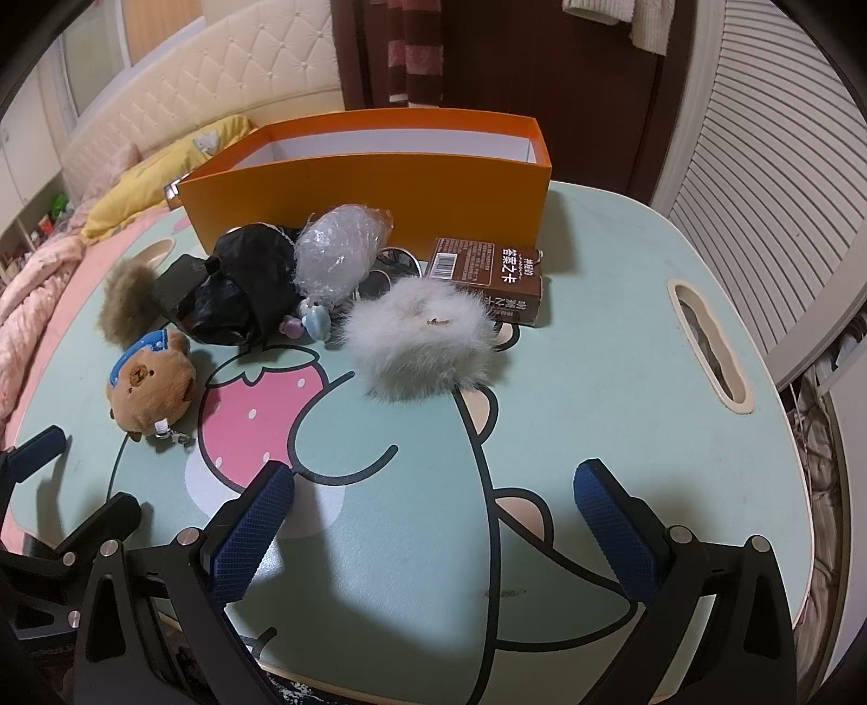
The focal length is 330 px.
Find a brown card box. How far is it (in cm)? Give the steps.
Position in the image: (507, 275)
Opposite edges: (425, 272), (542, 288)
Apparent size = sqrt((542 - 425)^2 + (288 - 272)^2) = 118 px
Actual size: about 5.4 cm
Distance from the camera = focal length * actual size / apparent size = 330 * 5.4 / 118 = 15.1 cm
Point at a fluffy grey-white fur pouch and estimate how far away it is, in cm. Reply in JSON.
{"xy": [426, 339], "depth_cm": 11.5}
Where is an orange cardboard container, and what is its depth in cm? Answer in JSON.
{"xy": [471, 174], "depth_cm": 13.5}
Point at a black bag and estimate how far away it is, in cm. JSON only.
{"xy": [233, 297], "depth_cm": 11.8}
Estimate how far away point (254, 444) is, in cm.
11.9
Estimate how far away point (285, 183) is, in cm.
14.7
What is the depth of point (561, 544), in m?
0.10
